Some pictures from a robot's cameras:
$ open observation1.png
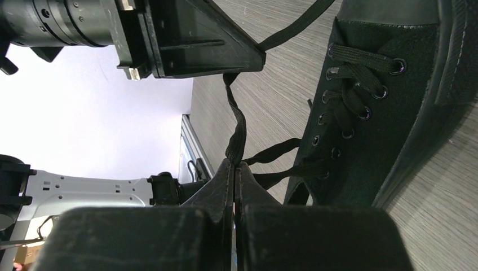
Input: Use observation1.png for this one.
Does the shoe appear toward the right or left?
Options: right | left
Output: right
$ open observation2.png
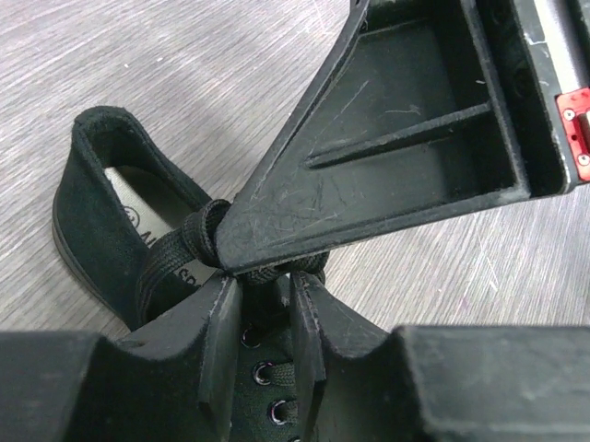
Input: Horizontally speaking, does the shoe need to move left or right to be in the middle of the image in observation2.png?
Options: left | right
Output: right
